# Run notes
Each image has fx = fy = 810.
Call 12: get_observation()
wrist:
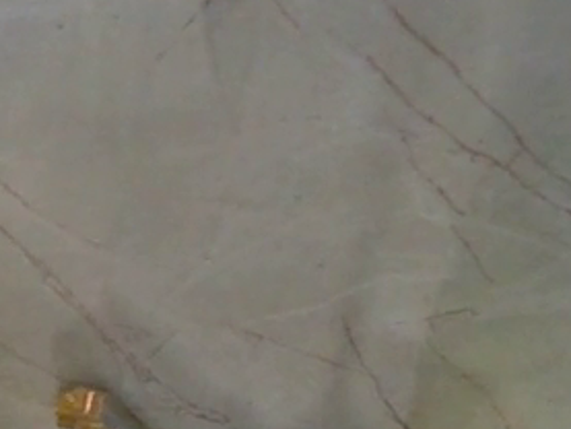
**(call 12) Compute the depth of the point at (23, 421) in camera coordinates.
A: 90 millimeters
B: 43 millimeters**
A

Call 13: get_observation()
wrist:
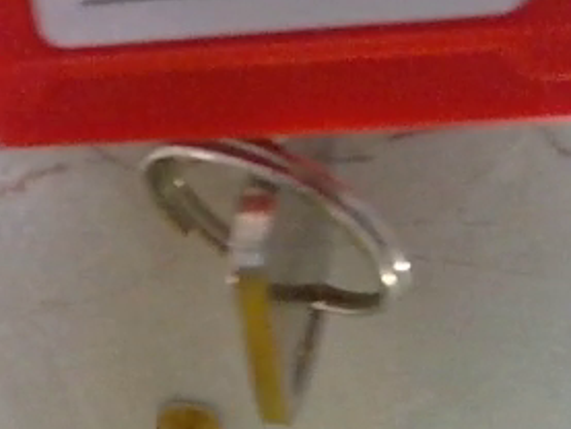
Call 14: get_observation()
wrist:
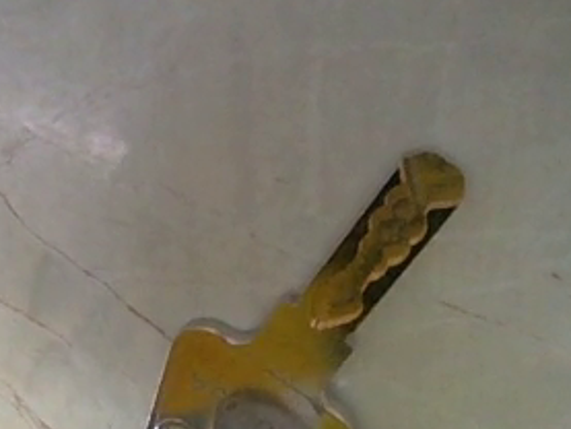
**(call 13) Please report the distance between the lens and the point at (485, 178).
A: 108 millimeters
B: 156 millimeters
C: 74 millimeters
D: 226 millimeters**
C

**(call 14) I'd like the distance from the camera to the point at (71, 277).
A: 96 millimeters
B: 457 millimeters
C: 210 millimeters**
A

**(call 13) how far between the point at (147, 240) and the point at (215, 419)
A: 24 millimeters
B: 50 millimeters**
A

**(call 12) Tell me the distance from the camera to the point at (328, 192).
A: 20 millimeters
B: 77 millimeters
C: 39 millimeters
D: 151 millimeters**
B

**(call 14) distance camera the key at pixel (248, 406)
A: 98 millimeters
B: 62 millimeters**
A

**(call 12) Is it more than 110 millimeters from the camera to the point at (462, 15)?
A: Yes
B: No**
B

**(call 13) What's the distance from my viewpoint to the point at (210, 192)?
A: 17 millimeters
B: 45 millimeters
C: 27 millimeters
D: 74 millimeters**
D

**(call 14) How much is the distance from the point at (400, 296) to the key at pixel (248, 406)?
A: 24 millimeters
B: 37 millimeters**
A

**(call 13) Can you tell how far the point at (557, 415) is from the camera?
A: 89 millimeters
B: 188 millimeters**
A

